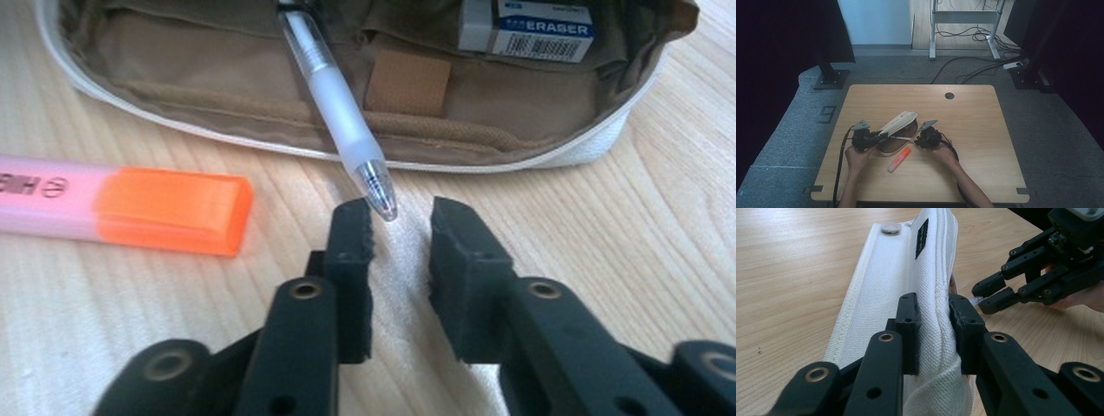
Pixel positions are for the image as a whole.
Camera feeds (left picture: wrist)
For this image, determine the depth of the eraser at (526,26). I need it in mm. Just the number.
126

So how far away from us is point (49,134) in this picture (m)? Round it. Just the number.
0.14

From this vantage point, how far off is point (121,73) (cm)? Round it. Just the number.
14

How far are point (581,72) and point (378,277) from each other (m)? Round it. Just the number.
0.10

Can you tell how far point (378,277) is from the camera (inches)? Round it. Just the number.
4

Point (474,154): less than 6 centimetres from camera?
no

